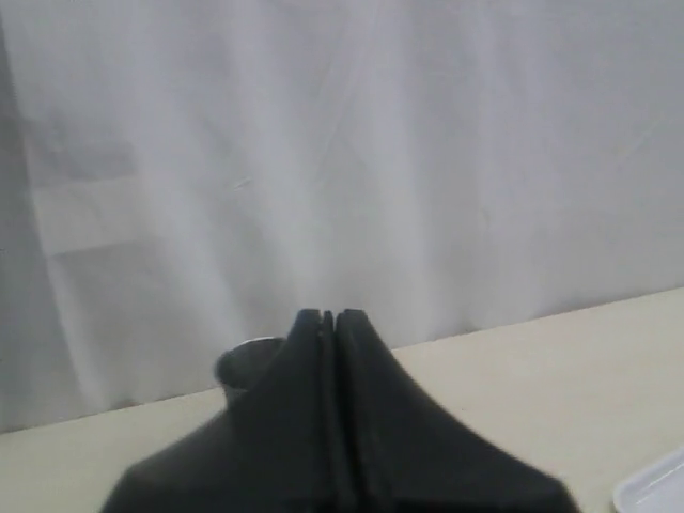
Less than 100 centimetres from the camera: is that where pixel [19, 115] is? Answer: Yes
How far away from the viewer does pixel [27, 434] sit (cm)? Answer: 62.2 centimetres
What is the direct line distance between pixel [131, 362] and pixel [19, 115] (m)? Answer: 0.300 metres
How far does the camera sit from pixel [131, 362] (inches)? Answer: 24.7 inches
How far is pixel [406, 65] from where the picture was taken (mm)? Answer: 598 millimetres
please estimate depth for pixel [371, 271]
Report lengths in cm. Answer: 67.9 centimetres
